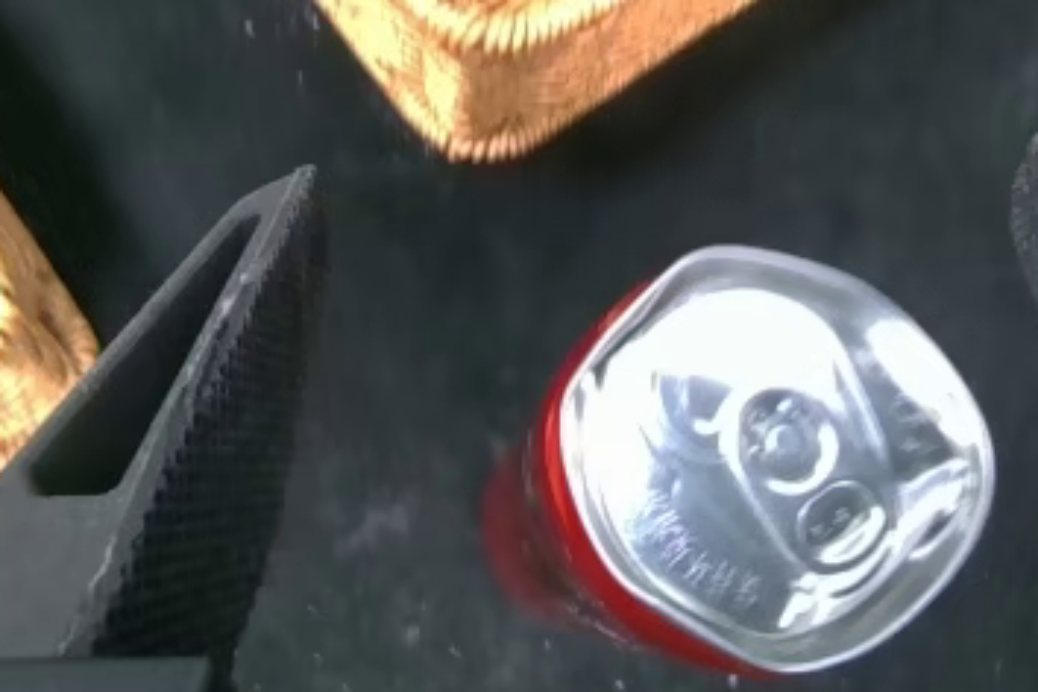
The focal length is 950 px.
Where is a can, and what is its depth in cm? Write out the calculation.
Position in the image: (740, 497)
Opposite edges: (647, 646), (872, 292)
Size in the image = sqrt((872 - 647)**2 + (646 - 292)**2) = 419 px
Real size ~ 5.3 cm
Depth = focal length * real size / size in the image = 950 * 5.3 / 419 = 12.0 cm
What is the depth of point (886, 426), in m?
0.121
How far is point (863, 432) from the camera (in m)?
0.120
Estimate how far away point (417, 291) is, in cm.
26.8
